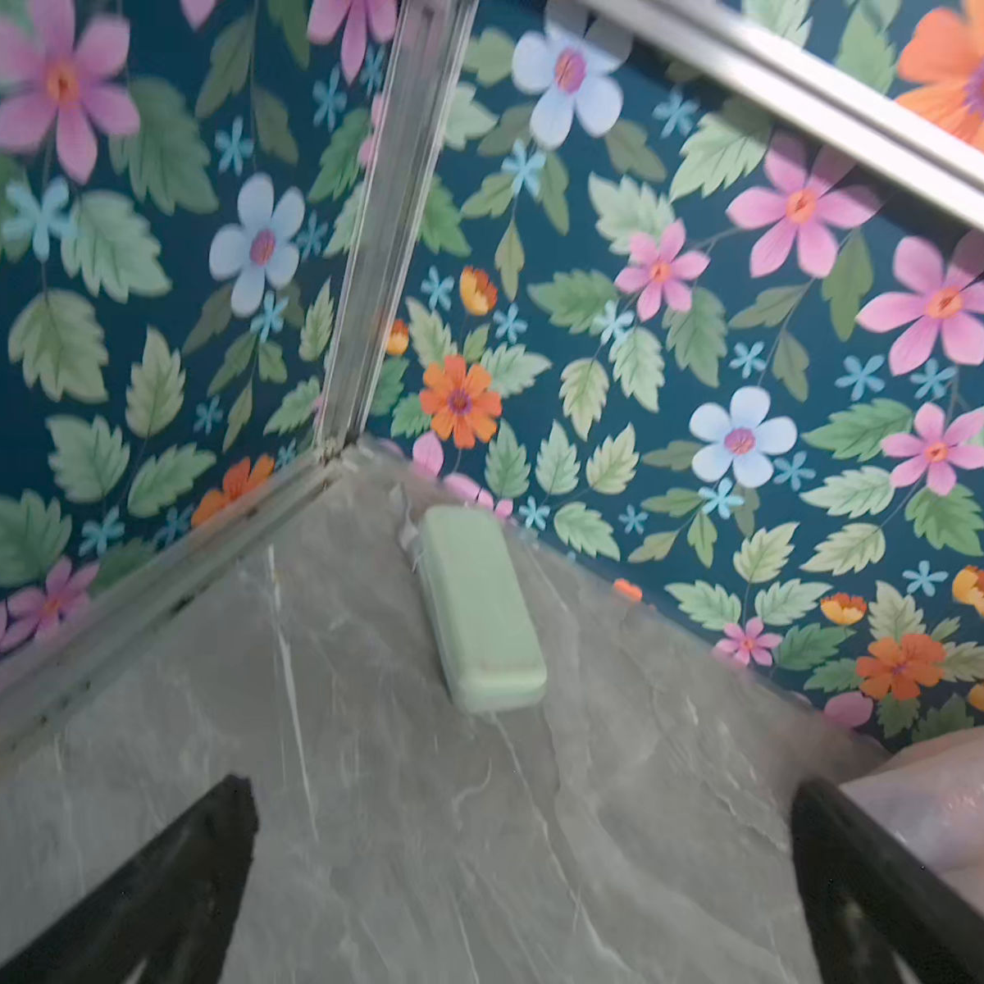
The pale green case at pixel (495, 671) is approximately 7.2 cm in width.
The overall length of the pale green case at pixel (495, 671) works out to 16.2 cm.
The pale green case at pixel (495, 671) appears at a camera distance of 37.7 cm.
